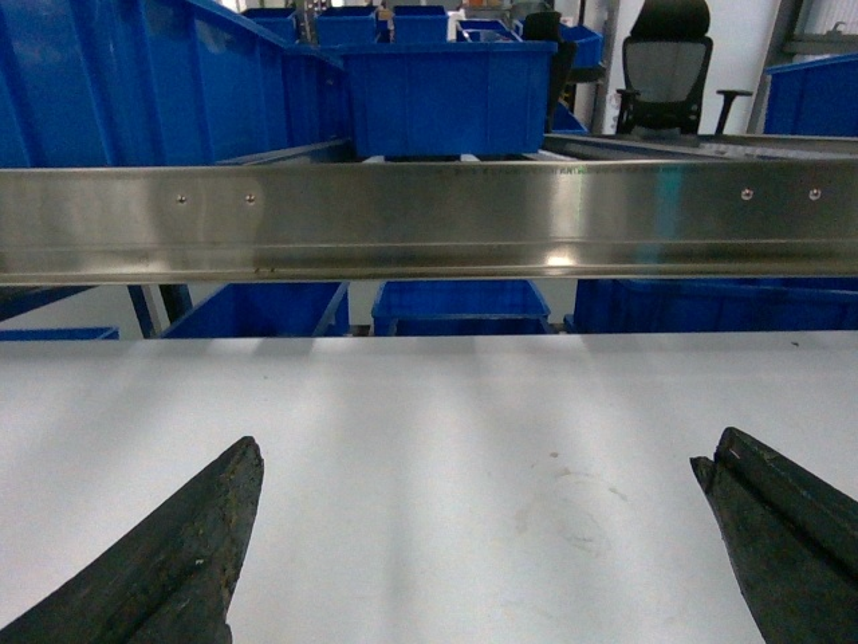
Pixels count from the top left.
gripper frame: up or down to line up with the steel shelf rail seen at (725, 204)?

Shift down.

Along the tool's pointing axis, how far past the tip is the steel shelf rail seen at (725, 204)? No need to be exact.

About 37 cm.

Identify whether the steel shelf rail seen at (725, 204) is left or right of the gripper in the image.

From what I can see, right.

